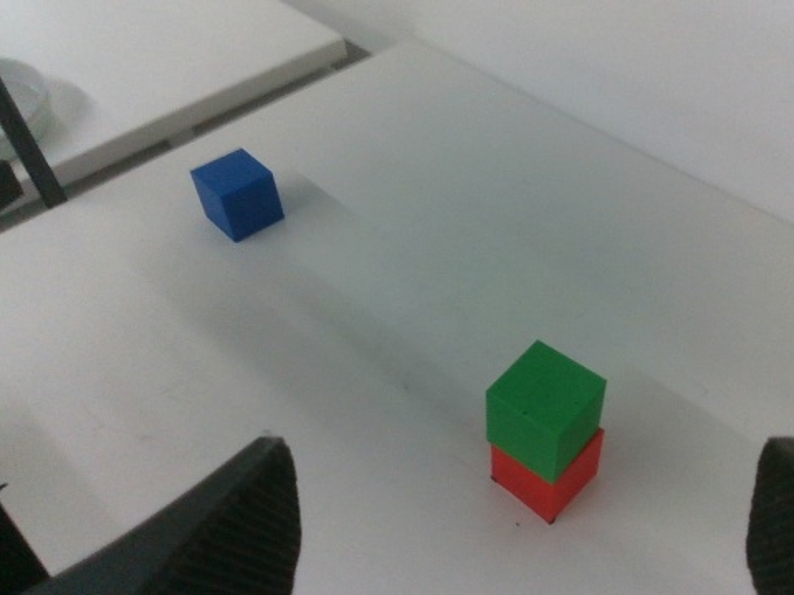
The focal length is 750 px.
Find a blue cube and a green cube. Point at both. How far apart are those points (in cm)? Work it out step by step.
Blue cube: at (237, 189), depth ≈ 61.9 cm
Green cube: at (545, 395), depth ≈ 41.4 cm
Gap across the image ≈ 27.7 cm
Depth gap = 61.9 - 41.4 = 20.5 cm
Total distance = √(gap across the image² + depth gap²) = √(27.7² + 20.5²) = 34.5 cm
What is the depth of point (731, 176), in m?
0.666
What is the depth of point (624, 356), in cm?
56.2
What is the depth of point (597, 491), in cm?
48.8
